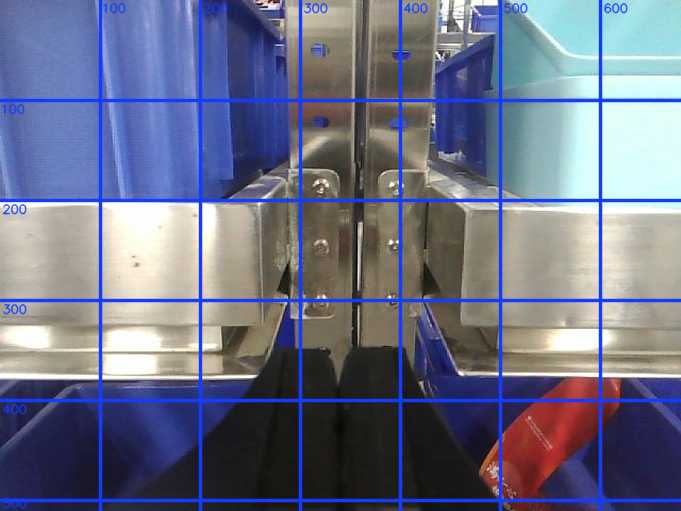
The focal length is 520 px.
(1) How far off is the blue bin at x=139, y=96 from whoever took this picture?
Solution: 32.0 centimeters
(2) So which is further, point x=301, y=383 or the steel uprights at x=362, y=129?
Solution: The steel uprights at x=362, y=129
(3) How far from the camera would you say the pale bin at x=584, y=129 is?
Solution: 35.7 centimeters
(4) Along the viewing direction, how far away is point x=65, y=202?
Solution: 28.1 centimeters
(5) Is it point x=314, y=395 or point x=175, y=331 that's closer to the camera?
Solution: Point x=314, y=395
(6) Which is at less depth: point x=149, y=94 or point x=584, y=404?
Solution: Point x=149, y=94
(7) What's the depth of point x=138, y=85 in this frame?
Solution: 31.8 centimeters
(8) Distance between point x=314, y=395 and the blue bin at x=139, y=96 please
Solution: 27.5 centimeters
